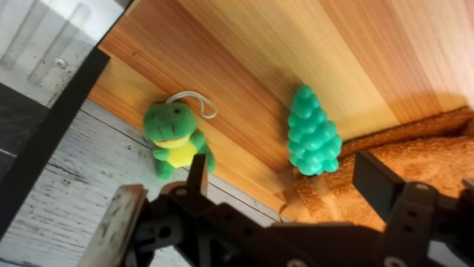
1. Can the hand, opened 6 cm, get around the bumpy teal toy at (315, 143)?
yep
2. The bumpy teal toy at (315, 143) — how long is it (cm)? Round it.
6 cm
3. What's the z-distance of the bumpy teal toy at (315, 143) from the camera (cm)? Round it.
19 cm
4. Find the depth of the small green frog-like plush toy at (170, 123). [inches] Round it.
8 in
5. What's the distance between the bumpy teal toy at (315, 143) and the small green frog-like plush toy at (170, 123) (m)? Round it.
0.10 m
